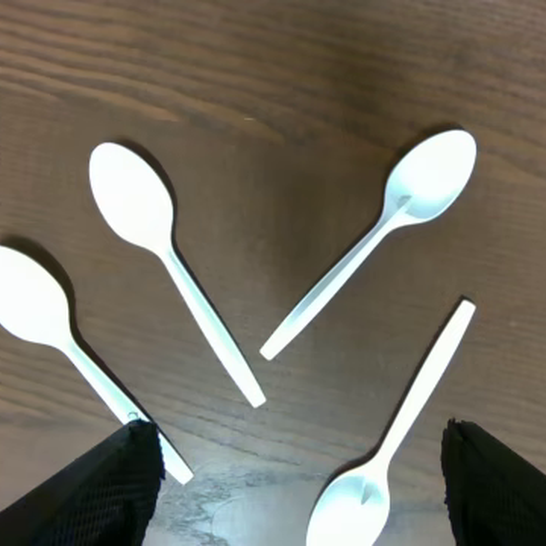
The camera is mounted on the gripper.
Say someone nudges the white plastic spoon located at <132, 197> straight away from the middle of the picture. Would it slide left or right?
left
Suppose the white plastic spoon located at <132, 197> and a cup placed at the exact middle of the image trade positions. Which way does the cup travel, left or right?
left
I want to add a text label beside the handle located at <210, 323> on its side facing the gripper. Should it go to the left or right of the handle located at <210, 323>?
right
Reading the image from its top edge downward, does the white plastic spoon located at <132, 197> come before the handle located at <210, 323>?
yes
